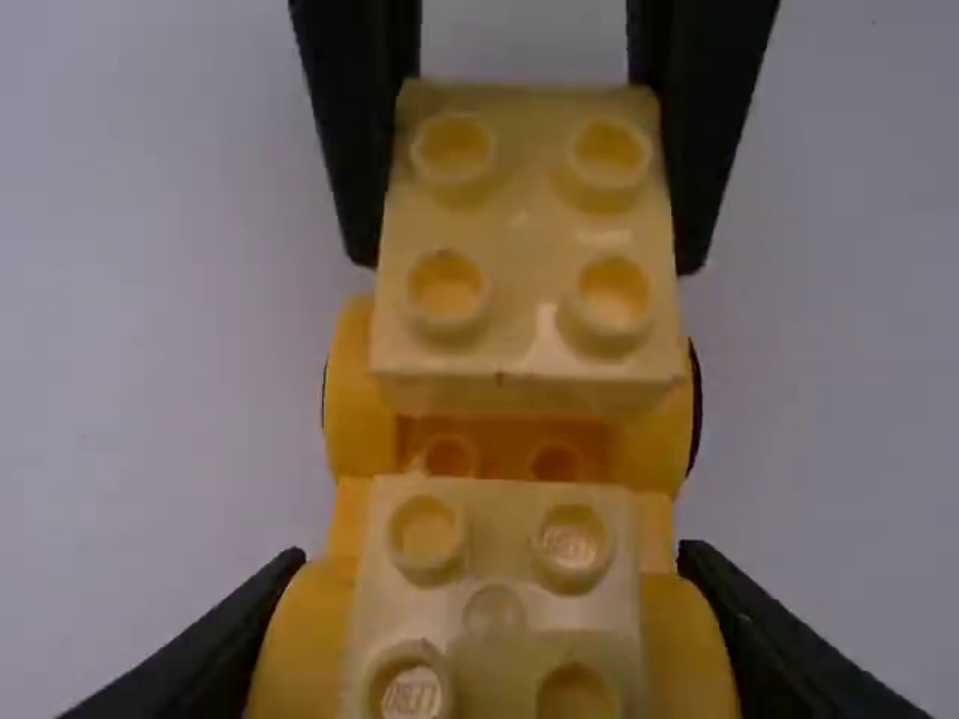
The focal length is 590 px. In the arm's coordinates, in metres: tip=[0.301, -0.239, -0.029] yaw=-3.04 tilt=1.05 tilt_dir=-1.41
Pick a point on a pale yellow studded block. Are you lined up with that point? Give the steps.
Pale yellow studded block: pixel (502, 525)
Going straight down, the gripper lands at: (495, 577)
Gap right in the image ≈ 0.005 m
Gap up in the image ≈ -0.003 m
Image right, in the arm's axes = (cos(yaw), sin(yaw)) = (cos(-3.04), sin(-3.04)) = (-0.995, -0.101)
Image up, in the arm's axes = (-sin(yaw), cos(yaw)) = (0.101, -0.995)
Move = gap right × image right + gap up × image up = 0.005 × (-0.995, -0.101) + (-0.003) × (0.101, -0.995) = (-0.005, 0.002) m
New position = tip + move = (0.301, -0.239) + (-0.005, 0.002) = (0.296, -0.237) m
Distance to move = √((-0.005)² + 0.002²) = 0.005 m
Lined up (within 0.02 m)? 0.005 < 0.02, so yes
